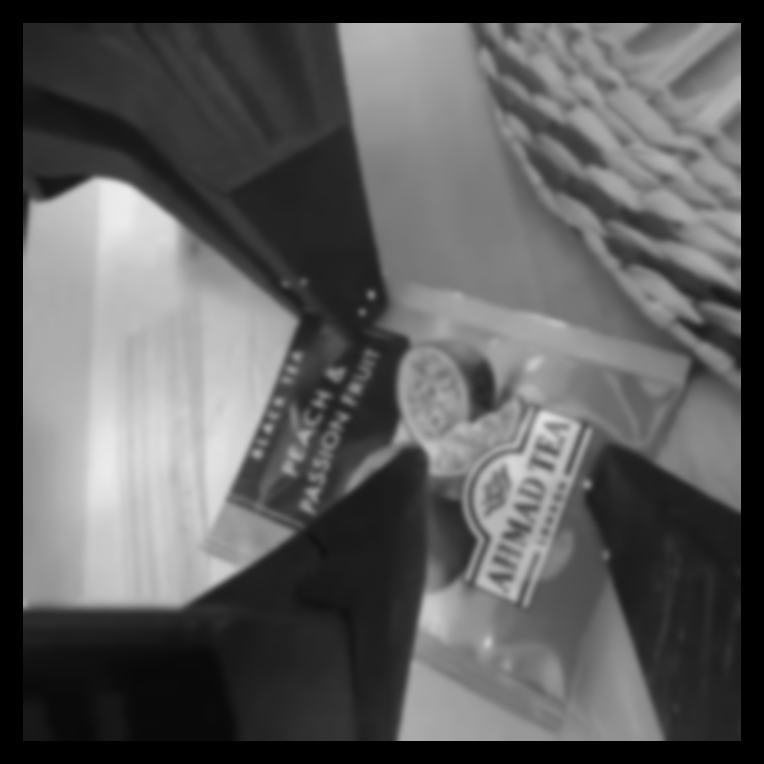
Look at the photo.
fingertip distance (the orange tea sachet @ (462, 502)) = 1.5cm.
